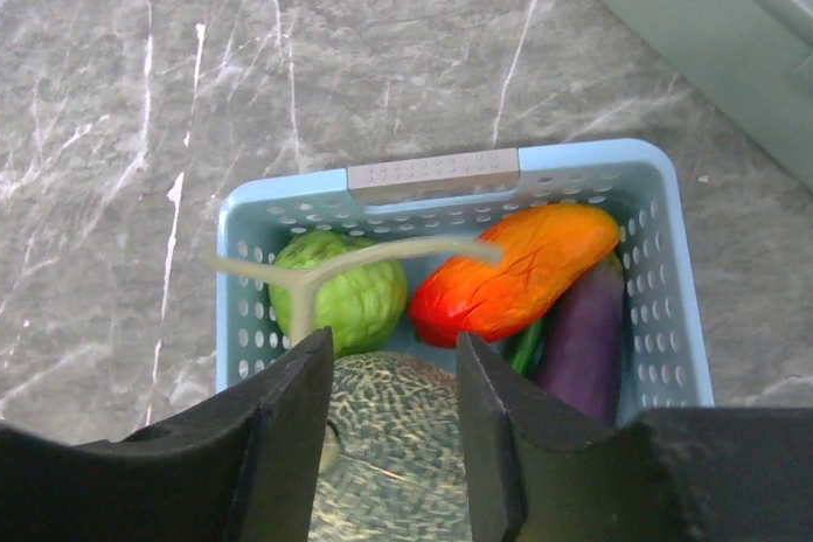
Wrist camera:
### How far must the fingertips go to be at the perforated light blue basket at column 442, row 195?
Roughly 11.7cm

